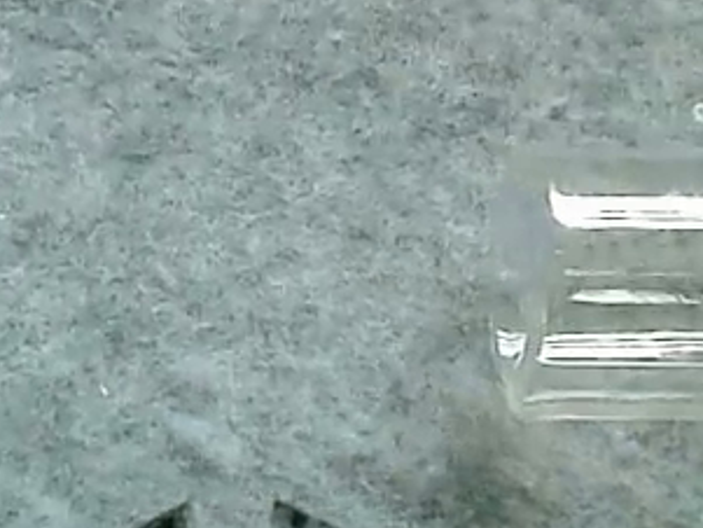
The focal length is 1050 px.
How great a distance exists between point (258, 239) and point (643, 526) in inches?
3.27

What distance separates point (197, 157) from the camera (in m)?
0.202

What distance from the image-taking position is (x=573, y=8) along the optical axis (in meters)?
0.220

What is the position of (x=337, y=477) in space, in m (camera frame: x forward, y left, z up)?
(0.174, 0.002, -0.036)

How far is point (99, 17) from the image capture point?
0.216m

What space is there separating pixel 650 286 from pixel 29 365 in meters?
0.111

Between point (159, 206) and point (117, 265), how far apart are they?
0.046 feet

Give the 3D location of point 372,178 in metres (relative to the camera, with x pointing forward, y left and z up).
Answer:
(0.201, -0.004, 0.016)

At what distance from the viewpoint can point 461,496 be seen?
174 mm

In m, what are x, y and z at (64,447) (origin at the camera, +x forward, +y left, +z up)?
(0.175, 0.049, -0.031)

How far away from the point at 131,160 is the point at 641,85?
9.8cm

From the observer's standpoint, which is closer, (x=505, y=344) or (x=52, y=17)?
(x=505, y=344)

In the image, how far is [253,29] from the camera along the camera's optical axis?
0.216 metres

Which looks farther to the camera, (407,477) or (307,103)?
(307,103)

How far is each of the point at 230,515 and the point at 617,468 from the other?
0.065 m

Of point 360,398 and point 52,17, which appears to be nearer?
point 360,398

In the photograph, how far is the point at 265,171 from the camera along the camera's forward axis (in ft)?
0.660

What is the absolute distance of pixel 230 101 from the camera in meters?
0.208

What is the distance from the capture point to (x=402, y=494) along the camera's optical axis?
0.570ft

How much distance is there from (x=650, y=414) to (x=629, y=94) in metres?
0.065

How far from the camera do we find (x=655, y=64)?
0.215 meters
